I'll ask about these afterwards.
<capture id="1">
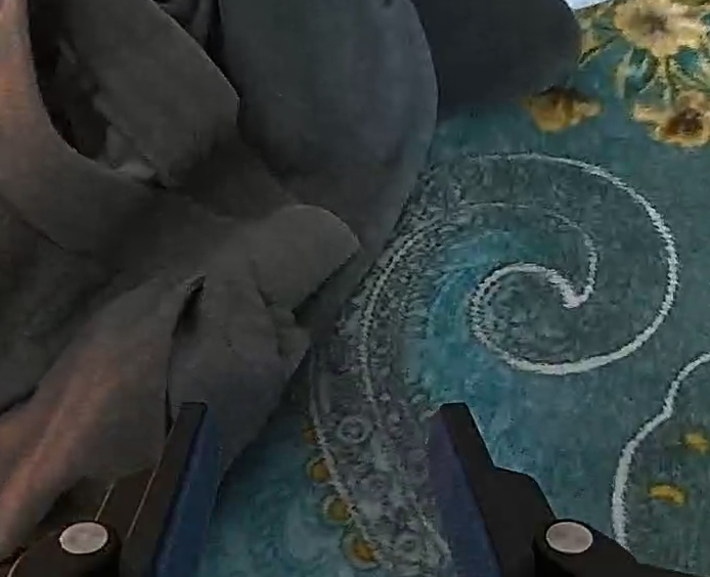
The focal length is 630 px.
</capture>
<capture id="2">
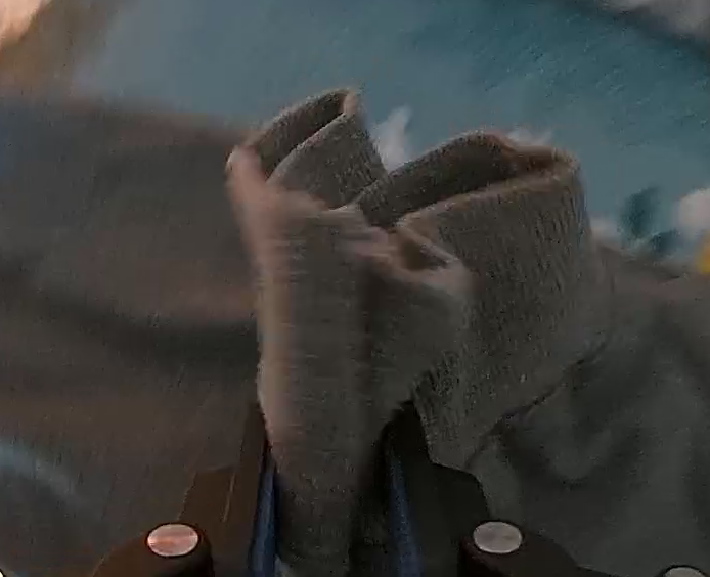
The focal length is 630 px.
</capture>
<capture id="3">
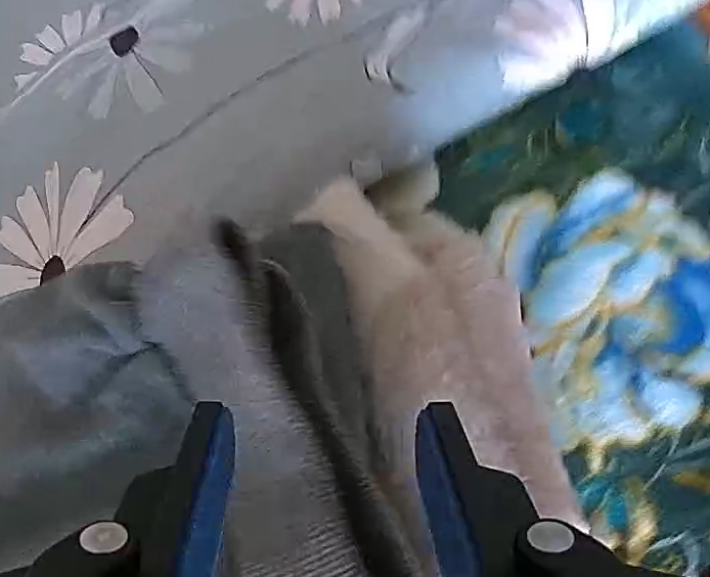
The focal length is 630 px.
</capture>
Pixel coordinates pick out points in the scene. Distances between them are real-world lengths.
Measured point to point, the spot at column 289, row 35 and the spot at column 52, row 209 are 26.8 cm apart.
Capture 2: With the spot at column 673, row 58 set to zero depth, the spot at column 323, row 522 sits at -13.9 cm.
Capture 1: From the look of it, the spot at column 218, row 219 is 26.0 cm from the camera.
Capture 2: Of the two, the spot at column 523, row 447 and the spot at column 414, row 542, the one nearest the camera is the spot at column 414, row 542.
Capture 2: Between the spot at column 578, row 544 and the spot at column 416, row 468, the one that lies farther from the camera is the spot at column 578, row 544.
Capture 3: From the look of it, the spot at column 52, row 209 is 52.8 cm from the camera.
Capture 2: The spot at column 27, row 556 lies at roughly 19.6 cm from the camera.
